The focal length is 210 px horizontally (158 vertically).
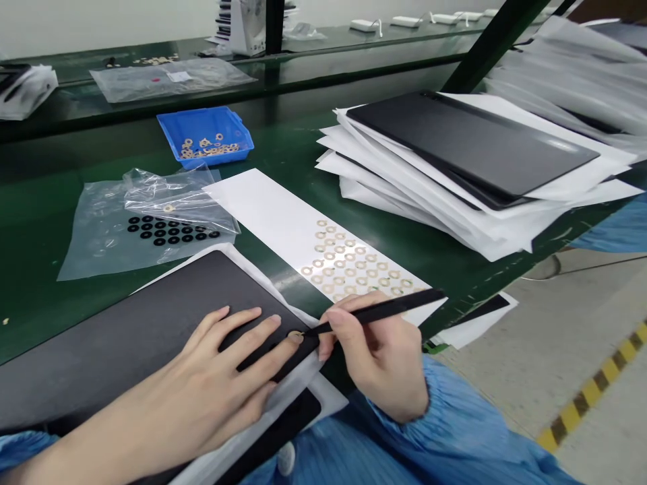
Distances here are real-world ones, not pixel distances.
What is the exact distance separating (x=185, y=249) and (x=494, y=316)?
0.911m

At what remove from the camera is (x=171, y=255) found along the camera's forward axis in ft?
0.654

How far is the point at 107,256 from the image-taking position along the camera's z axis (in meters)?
0.182

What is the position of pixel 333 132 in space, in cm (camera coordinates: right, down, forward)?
(1.1, -21.6, 32.3)

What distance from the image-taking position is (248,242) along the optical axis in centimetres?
24.2

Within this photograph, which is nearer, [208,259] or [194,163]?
[208,259]

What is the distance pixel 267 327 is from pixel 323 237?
0.154 meters

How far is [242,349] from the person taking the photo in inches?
5.30

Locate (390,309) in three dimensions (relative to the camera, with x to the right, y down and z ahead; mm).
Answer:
(41, 59, 155)

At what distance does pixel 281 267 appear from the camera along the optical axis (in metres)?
0.234

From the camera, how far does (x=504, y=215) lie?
0.823ft

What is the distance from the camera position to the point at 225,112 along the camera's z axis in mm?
323

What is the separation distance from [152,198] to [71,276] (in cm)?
15.6

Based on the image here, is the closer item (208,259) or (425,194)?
(208,259)

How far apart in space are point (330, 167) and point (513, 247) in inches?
9.36

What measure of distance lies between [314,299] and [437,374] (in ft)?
0.375

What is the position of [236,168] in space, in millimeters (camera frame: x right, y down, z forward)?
(-139, -160, 312)

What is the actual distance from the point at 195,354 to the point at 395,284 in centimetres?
21.5

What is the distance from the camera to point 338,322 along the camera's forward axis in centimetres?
15.5

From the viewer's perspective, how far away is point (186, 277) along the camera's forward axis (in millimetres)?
185
